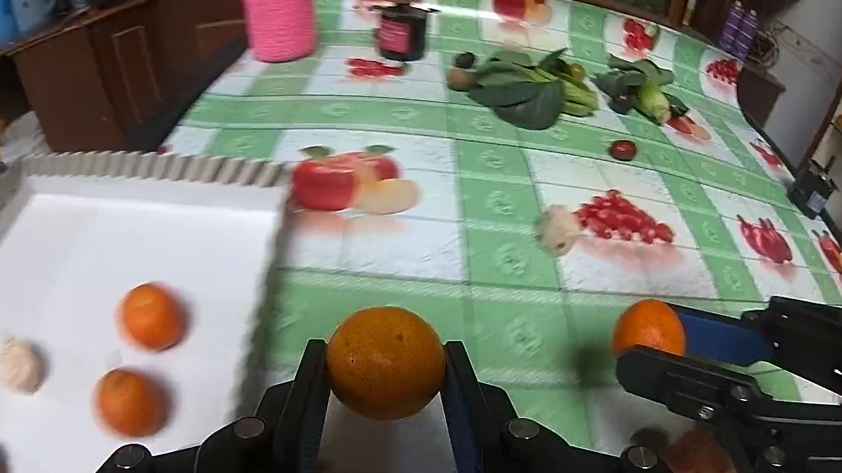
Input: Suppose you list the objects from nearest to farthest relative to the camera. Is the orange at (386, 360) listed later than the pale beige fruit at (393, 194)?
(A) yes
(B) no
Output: (B) no
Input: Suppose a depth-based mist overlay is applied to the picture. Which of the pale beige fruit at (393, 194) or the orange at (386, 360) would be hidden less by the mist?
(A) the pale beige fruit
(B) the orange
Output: (B) the orange
